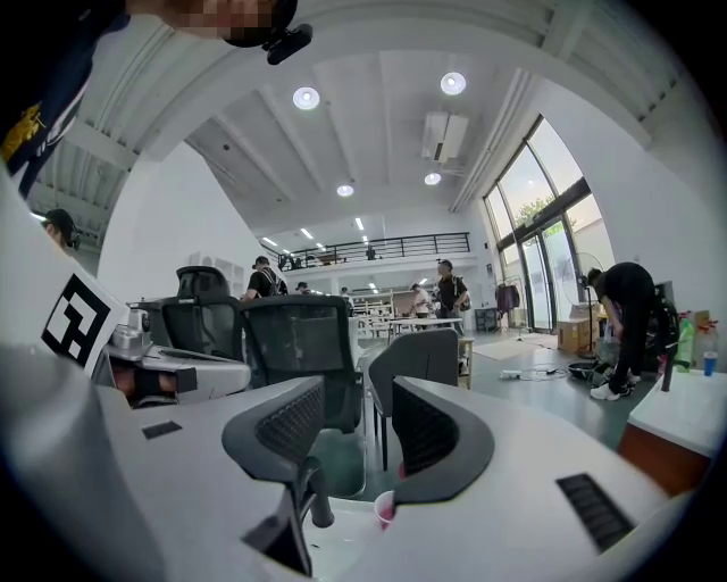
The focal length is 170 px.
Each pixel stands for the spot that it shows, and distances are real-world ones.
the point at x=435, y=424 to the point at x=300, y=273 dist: 5.84 meters
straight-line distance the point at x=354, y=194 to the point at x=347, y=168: 0.90 meters
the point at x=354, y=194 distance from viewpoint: 5.13 meters
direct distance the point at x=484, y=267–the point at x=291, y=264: 6.06 meters
